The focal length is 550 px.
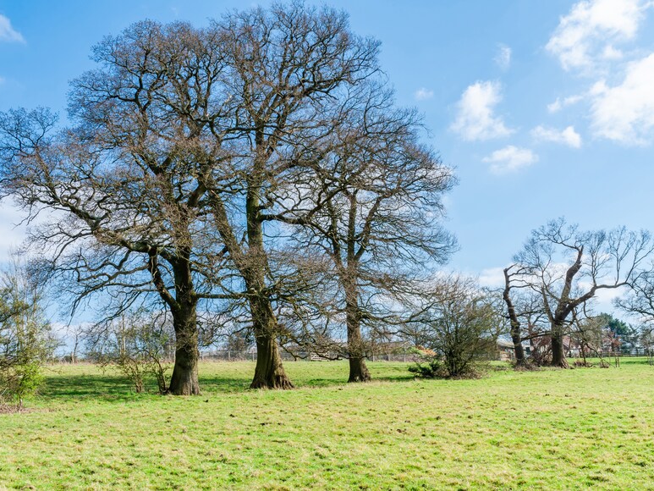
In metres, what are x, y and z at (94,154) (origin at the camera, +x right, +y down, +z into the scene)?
(-6.85, -2.68, 16.12)

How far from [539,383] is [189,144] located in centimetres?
1558

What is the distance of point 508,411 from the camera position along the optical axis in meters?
12.7

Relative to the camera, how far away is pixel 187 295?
18053 millimetres

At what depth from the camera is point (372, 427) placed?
10829 mm

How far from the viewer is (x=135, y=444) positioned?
31.5 feet

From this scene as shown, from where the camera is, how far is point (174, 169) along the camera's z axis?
17.1 metres

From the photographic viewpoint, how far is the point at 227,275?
670 inches

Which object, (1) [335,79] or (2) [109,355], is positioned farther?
(1) [335,79]

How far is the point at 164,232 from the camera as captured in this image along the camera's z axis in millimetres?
15653

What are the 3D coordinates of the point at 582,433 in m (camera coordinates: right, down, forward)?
(4.58, 3.38, 9.97)

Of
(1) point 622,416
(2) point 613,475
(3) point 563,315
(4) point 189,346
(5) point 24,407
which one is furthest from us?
(3) point 563,315

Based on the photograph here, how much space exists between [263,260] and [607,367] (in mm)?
29158

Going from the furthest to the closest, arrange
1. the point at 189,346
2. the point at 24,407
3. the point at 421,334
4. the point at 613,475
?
1. the point at 421,334
2. the point at 189,346
3. the point at 24,407
4. the point at 613,475

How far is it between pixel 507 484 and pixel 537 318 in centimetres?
3204

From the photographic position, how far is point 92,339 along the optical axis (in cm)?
1709

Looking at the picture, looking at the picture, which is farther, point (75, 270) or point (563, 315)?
point (563, 315)

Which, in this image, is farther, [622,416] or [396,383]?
[396,383]

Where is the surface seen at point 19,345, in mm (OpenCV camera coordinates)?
(-8063, 2630, 14347)

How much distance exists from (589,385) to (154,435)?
16290 millimetres

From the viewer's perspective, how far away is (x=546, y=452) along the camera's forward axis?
870 centimetres

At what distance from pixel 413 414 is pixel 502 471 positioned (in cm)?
491

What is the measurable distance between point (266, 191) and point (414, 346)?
28.9ft
